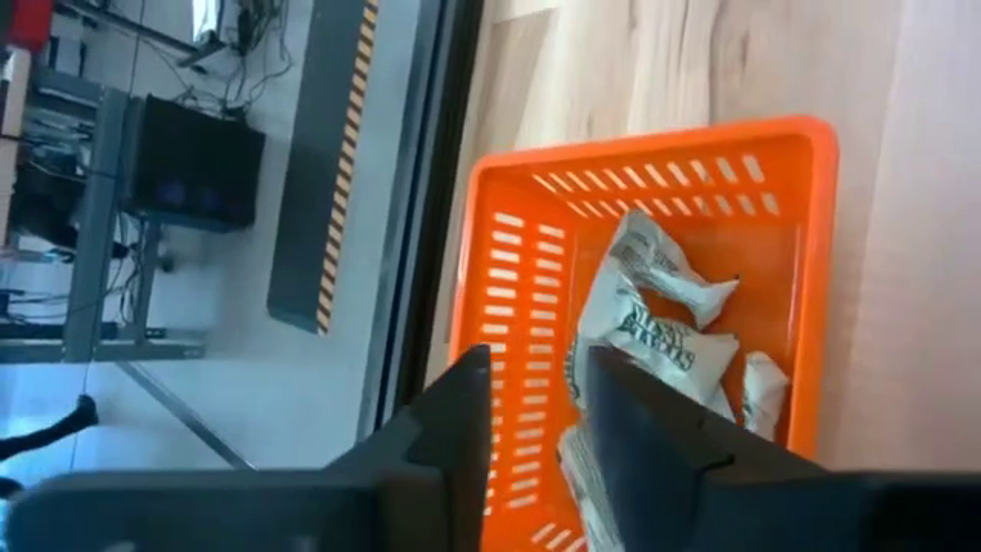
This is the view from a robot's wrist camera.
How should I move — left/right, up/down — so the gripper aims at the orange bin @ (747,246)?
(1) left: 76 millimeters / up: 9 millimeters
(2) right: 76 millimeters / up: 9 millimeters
(2) right: 76 millimeters / up: 9 millimeters
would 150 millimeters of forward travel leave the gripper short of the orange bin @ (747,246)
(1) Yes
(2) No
(2) No
